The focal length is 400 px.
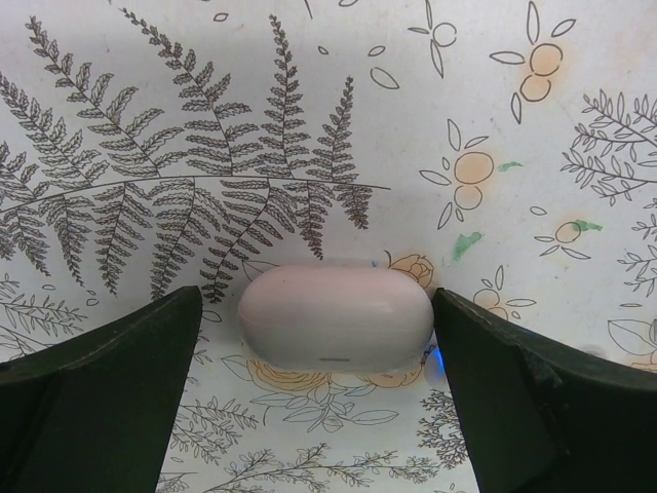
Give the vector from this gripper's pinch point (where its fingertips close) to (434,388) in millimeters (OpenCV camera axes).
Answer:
(50, 41, 20)

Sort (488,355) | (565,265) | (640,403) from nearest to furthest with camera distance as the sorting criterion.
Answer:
1. (640,403)
2. (488,355)
3. (565,265)

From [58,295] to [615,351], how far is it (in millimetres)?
223

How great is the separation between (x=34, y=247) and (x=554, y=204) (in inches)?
7.37

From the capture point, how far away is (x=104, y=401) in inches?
3.29

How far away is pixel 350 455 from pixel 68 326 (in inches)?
5.32

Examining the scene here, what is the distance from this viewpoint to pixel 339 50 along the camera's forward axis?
12.0 centimetres

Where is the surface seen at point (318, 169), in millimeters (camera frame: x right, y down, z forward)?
(-1, -27, 134)

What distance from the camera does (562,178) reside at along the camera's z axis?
0.13 meters

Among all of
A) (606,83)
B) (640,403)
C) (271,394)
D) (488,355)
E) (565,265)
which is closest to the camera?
(640,403)

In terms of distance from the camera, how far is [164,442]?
0.12 metres

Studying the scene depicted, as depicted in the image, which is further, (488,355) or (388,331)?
(388,331)

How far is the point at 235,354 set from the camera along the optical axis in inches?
6.49

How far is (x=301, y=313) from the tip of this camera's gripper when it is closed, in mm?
19

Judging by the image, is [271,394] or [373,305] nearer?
[373,305]

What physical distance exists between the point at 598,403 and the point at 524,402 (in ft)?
0.08

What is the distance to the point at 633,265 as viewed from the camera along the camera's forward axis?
14.5cm

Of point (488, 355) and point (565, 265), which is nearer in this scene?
point (488, 355)

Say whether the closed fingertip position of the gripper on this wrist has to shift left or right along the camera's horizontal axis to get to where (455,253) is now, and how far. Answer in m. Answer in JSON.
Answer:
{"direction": "right", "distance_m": 0.050}

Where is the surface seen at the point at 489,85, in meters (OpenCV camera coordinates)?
(0.052, -0.050, 0.122)

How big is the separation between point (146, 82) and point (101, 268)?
0.07 m

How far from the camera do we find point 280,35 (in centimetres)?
11.8

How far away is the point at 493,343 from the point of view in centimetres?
9.8

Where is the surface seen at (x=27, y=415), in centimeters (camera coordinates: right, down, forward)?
(-4.5, 2.5, 6.1)

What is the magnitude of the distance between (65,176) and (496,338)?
14.4 centimetres

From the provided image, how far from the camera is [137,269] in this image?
5.91 inches

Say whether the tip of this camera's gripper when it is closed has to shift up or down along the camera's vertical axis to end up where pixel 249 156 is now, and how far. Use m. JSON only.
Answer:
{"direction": "up", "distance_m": 0.049}
